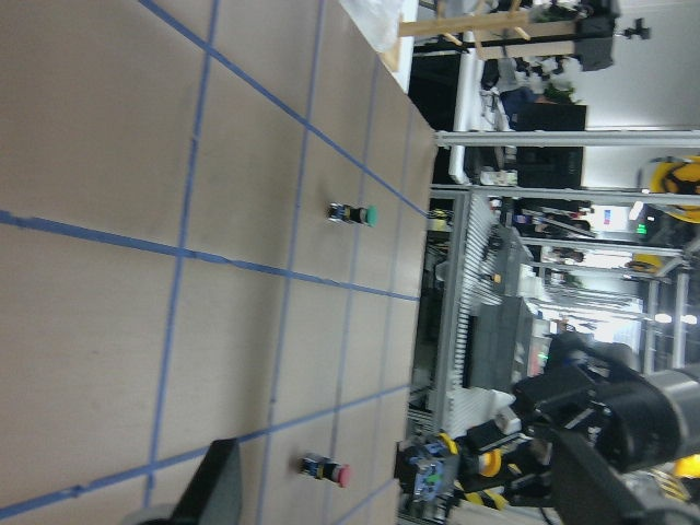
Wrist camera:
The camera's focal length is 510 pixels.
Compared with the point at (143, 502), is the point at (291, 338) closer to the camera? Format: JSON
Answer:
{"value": false}
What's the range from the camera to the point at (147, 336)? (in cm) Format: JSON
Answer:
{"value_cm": 51.4}
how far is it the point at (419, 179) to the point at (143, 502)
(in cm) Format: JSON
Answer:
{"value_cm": 82.9}
